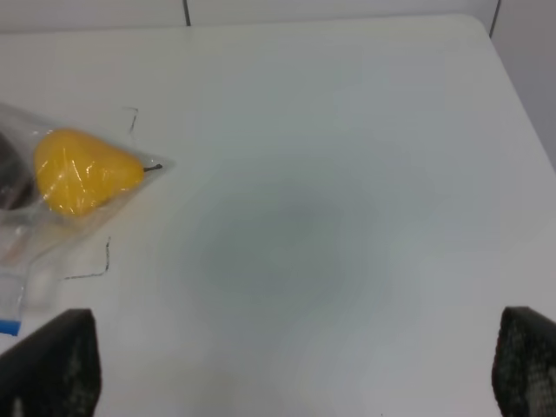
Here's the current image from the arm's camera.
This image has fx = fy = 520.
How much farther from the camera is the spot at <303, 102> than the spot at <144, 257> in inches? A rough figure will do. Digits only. 5
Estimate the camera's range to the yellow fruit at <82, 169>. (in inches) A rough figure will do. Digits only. 19
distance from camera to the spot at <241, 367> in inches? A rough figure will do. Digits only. 16
